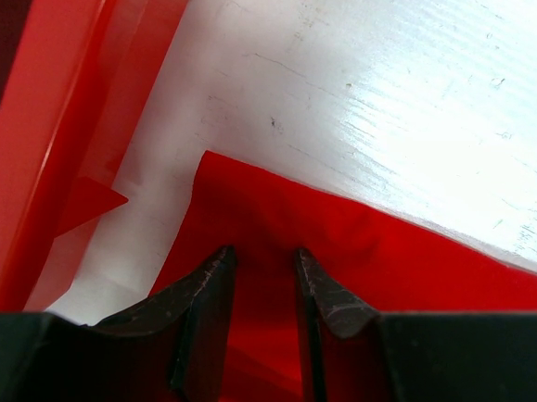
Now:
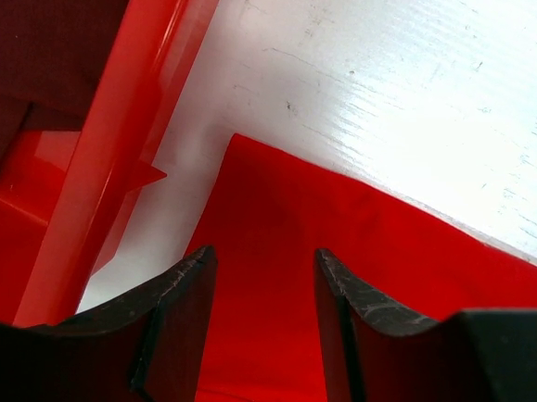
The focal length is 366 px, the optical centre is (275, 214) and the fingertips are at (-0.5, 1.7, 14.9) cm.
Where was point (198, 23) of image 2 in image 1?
[156, 15]
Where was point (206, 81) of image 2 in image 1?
[176, 90]
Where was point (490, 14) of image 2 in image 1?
[517, 20]
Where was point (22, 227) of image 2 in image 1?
out of view
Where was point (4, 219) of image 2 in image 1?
out of view
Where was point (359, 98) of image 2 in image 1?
[356, 116]
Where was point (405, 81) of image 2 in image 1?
[412, 97]
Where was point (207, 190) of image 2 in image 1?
[178, 216]
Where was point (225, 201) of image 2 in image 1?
[198, 229]
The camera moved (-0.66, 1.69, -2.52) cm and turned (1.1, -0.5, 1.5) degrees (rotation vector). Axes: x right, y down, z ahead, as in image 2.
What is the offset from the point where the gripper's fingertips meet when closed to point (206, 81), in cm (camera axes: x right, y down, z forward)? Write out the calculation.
Same point in image 1: (176, 90)
Lens distortion: small
With the camera's turn undone = (176, 90) rotated by (-1.1, 0.5, -1.5) degrees = (177, 101)
Shift in x = 177 - 206 = -29 px
Pixels from centre = 177 - 275 = -98 px
Depth = (focal length * move right - pixels from centre * move ahead) / shift = (366 * (-0.66) - (-98) * (-2.52)) / (-29) = (-241.56 - 246.96) / (-29) = -488.52 / (-29) = 16.8 cm
Right of the camera = (x - centre x) * depth / focal length = (206 - 275) * 16.8 / 366 = -3.2 cm
Down from the camera = (y - centre y) * depth / focal length = (81 - 214) * 16.8 / 366 = -6.1 cm
From the fingertips = (right, down, depth) - fingertips = (-3.2, -6.1, 16.8) - (-0.5, 1.7, 14.9) = (-2.7, -7.8, 1.9) cm
Would the fingertips close on that exact spot? no
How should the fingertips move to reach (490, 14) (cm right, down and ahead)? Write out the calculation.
Same point in image 1: (517, 20)
Lens distortion: small
With the camera's turn undone = (517, 20) rotated by (-1.1, 0.5, -1.5) degrees = (514, 22)
Shift in x = 514 - 490 = 24 px
Pixels from centre = 514 - 275 = 239 px
Depth = (focal length * move right - pixels from centre * move ahead) / shift = (366 * (-0.66) - 239 * (-2.52)) / 24 = (-241.56 - (-602.28)) / 24 = 360.72 / 24 = 15.0 cm
Right of the camera ≈ 8.9 cm
Down from the camera ≈ -8.4 cm
From the fingertips = (right, down, depth) - fingertips = (8.9, -8.4, 15.0) - (-0.5, 1.7, 14.9) = (9.4, -10.1, 0.1) cm
Would the fingertips close on that exact spot? no
